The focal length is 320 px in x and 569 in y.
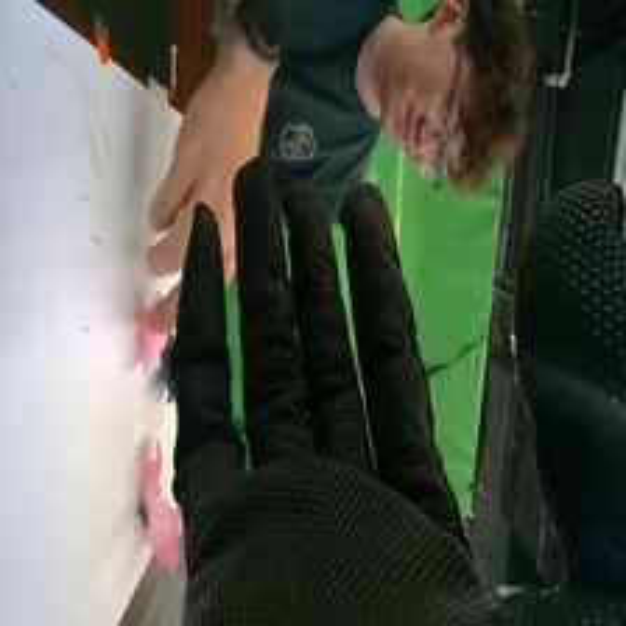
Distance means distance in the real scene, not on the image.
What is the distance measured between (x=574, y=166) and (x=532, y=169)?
1.166 feet

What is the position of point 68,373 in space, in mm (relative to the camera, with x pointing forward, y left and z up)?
(230, 182, -26)

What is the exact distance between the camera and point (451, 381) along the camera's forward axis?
148.9cm

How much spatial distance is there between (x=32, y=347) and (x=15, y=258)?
0.109 ft

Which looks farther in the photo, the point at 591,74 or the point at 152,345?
the point at 591,74

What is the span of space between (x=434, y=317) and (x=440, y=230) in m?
0.228

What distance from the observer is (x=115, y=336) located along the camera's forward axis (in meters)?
0.284

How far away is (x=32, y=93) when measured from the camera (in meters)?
0.193

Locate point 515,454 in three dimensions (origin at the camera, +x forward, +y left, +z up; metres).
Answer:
(2.395, -1.525, -0.615)

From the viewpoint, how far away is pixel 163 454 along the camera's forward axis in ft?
1.266

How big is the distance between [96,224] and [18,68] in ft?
0.265

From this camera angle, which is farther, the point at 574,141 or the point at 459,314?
the point at 574,141

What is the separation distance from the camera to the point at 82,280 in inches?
9.46

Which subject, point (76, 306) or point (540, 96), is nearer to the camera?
point (76, 306)

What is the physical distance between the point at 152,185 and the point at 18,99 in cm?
15.0

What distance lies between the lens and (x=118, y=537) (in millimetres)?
301

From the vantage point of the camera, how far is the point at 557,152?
83.83 inches

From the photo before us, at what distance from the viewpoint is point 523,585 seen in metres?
2.287

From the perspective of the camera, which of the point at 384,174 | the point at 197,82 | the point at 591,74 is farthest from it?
the point at 591,74

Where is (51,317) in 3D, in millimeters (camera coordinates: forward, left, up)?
(214, 181, -2)

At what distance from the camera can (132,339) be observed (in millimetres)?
312

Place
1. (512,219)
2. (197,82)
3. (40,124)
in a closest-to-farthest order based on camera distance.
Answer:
(40,124), (197,82), (512,219)

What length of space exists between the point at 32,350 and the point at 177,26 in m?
0.272
